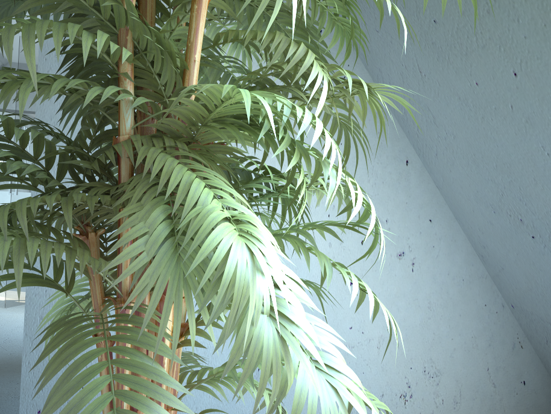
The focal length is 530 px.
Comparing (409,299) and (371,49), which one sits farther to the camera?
(409,299)

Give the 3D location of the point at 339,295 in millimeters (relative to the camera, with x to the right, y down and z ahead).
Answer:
(250, 343, 2080)

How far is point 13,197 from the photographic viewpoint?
1.81m

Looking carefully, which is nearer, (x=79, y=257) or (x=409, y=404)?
(x=79, y=257)

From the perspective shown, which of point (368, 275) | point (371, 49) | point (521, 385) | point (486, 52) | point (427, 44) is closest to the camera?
point (486, 52)

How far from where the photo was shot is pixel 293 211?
1050mm

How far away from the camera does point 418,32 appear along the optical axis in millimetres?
1684

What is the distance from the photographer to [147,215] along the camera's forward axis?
0.64 metres

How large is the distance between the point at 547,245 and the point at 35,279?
1.58 m

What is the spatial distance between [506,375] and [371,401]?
1.77 meters

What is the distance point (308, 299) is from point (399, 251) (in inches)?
62.5

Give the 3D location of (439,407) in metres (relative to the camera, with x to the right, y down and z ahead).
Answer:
(0.67, 0.82, 2.19)

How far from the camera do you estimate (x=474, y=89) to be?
1.62 m

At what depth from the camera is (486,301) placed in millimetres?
2241

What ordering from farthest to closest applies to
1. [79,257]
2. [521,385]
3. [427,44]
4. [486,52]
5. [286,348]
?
[521,385], [427,44], [486,52], [79,257], [286,348]

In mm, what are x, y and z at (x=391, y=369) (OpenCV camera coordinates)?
(463, 648, 2138)

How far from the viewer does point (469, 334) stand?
2223 millimetres

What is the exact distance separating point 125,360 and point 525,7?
1.21 metres

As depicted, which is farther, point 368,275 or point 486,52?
point 368,275

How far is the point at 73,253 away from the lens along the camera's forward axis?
2.28 ft

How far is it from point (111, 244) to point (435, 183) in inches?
61.0

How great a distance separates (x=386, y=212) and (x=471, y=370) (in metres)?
0.76

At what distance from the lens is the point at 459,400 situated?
7.26 ft
